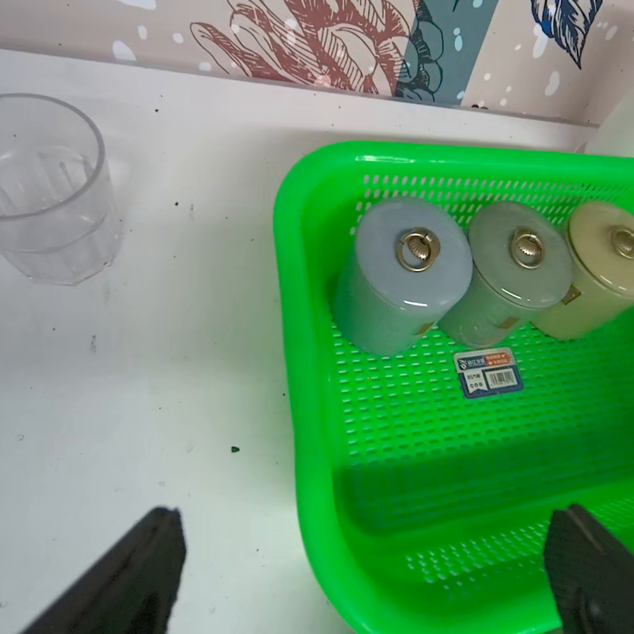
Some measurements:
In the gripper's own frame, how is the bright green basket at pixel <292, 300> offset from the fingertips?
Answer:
left 40 mm, down 27 mm and forward 139 mm
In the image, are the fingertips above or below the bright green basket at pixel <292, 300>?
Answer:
below
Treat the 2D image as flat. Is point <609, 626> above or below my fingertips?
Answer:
below
